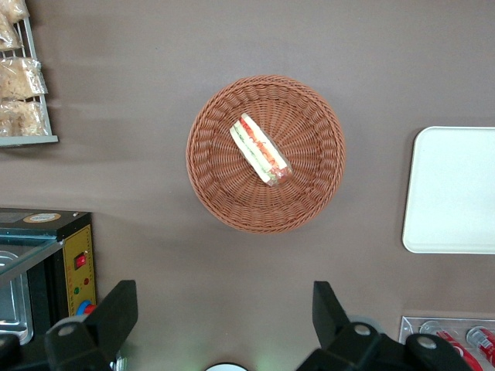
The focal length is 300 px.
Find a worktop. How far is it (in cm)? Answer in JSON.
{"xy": [155, 47], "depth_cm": 56.9}
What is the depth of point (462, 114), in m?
0.584
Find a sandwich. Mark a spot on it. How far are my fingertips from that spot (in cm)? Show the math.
Where the fingertips would meet: pixel (227, 285), depth: about 16.3 cm
Sandwich: pixel (259, 150), depth: about 50.5 cm
Ahead = object depth - fingertip depth = 50.5 - 16.3 = 34.2 cm
Right of the fingertips: about 2.9 cm
Down from the fingertips: about -11.8 cm
Distance = sqrt(ahead^2 + right^2 + down^2) = sqrt(34.2^2 + 2.9^2 + (-11.8)^2) = 36.3 cm
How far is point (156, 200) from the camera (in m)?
0.631
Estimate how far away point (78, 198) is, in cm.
63.2
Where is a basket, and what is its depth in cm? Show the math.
Pixel: (223, 204)
Edges: (186, 154), (345, 154)
Apparent size = 345 - 186 = 159 px
Real size: about 29.3 cm
Depth = focal length * real size / apparent size = 300 * 29.3 / 159 = 55.3 cm
